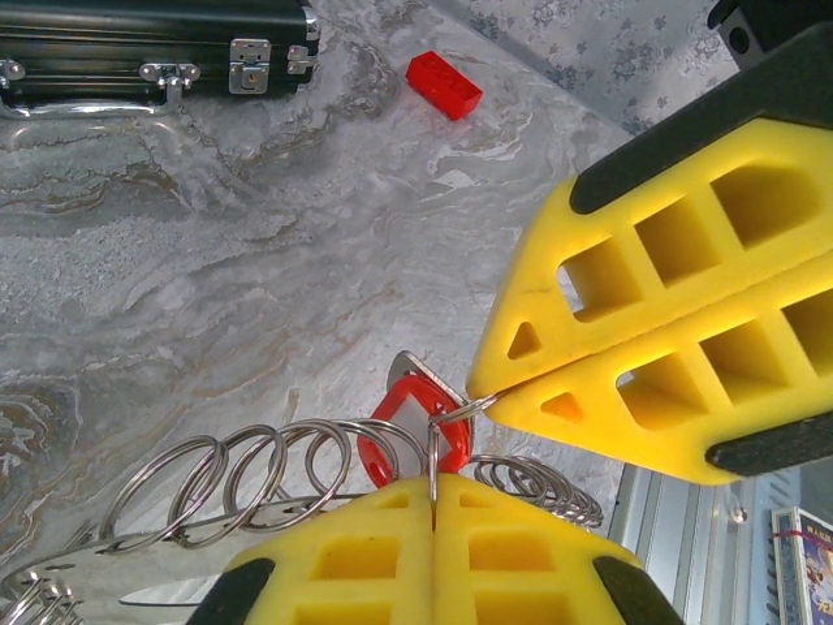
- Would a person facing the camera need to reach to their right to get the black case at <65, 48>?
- Yes
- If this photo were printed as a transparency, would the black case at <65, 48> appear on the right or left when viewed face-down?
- Right
